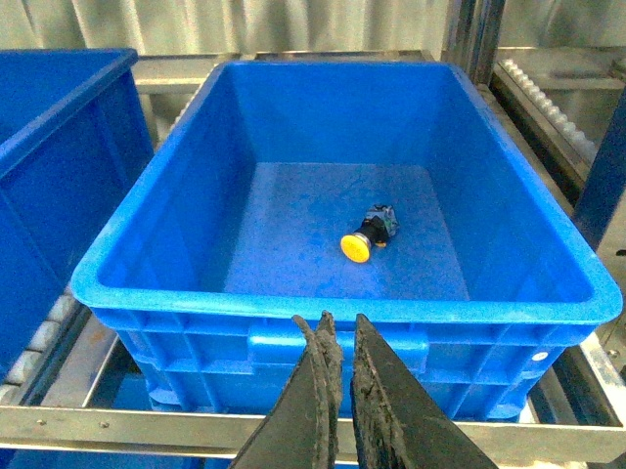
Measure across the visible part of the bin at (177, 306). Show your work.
Physical size ≈ 33.2 cm
Opposite edges: (102, 230), (589, 247)
Size in pixels = √((589 - 102)² + (247 - 230)²) = 487 px
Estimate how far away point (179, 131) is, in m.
0.392
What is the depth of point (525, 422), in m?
0.325
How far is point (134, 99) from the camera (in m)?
0.584
